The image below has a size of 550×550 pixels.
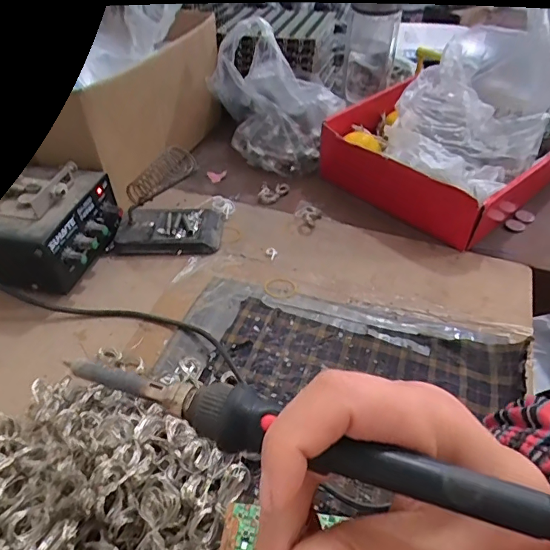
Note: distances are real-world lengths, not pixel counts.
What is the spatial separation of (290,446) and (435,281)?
1.142ft

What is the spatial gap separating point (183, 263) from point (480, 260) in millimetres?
302

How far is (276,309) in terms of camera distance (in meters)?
0.420

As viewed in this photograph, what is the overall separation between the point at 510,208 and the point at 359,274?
0.206 m

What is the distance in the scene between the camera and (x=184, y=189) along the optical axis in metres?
0.575

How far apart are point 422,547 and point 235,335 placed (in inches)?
10.25

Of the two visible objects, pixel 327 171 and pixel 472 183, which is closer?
pixel 472 183

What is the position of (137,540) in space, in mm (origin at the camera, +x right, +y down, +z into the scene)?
(-81, 157, 272)

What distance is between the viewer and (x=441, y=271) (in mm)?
458

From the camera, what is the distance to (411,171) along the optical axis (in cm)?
46.6

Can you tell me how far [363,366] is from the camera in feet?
1.220

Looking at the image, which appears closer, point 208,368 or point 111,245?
point 208,368

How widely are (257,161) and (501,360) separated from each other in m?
0.378

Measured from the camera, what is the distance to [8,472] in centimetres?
28.5

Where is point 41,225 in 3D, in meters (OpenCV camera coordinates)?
(-0.202, -0.043, 0.400)

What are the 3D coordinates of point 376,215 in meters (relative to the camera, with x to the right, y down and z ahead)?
(0.116, -0.068, 0.528)

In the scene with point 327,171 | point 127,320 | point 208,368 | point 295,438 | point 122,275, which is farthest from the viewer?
point 327,171

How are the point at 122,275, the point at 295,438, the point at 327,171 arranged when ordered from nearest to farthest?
the point at 295,438 < the point at 122,275 < the point at 327,171

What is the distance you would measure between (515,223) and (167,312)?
385mm

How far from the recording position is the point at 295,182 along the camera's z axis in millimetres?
586

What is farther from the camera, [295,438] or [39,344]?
[39,344]

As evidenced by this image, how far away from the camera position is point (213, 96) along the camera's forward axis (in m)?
0.630

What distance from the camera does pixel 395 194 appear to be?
0.495 m
